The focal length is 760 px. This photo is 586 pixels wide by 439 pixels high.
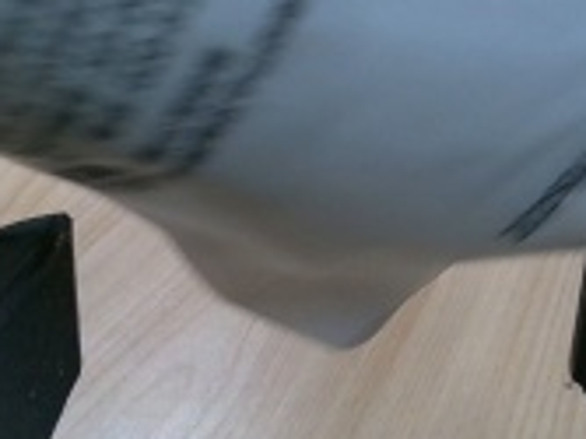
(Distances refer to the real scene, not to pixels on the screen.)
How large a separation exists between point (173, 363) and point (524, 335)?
0.297 ft

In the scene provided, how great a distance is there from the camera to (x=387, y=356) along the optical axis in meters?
0.19

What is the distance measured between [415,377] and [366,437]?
23mm

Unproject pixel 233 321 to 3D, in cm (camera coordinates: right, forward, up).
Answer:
(-1.6, 19.7, -2.6)

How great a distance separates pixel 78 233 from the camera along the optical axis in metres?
0.22

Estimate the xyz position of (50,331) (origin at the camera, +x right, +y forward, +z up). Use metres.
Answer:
(-0.029, 0.090, -0.013)

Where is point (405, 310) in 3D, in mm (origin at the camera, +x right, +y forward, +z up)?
(29, 204, -24)

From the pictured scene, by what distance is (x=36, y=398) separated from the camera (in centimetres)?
8.4

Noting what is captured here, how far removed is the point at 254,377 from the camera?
0.598ft

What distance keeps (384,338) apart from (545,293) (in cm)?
5.1

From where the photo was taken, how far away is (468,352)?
19.4 cm

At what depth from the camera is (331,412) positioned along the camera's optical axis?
0.577ft

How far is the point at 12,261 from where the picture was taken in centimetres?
8.4

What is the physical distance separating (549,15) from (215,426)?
5.05 inches

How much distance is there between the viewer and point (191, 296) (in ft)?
0.67

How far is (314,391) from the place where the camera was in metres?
0.18
